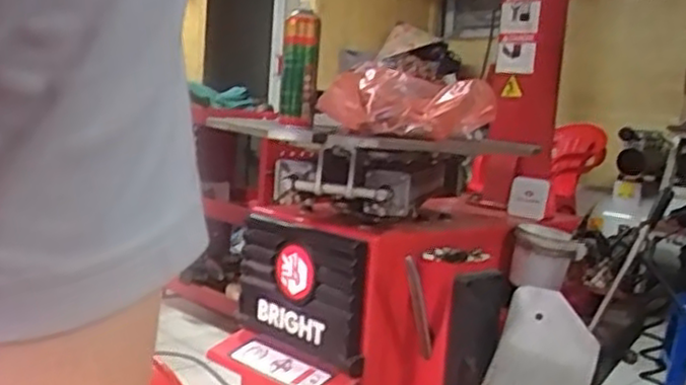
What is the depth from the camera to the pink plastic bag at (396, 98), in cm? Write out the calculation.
Opposite edges: (319, 97), (495, 116)
Real size across the view ≈ 29.6 cm
Apparent size = sqrt((495 - 319)^2 + (116 - 97)^2) = 177 px
Focal length ≈ 730 px
Distance = focal length * real size / apparent size = 730 * 29.6 / 177 = 122.1 cm
